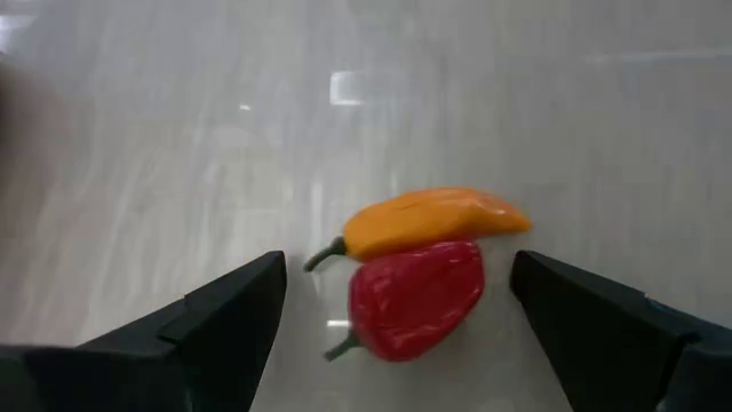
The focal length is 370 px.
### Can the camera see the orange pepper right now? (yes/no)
Yes

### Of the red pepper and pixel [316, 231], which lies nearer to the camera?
red pepper

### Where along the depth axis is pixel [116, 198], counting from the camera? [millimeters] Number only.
122

